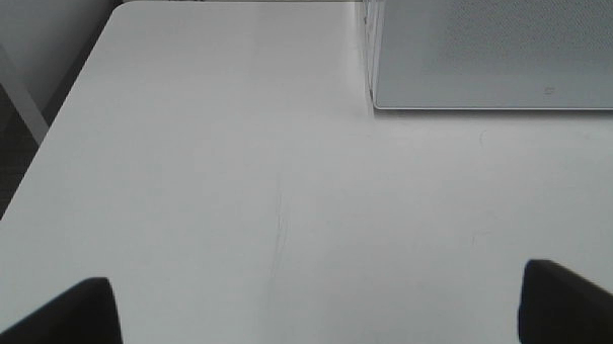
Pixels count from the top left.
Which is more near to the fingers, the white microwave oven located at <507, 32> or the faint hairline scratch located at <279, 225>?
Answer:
the faint hairline scratch
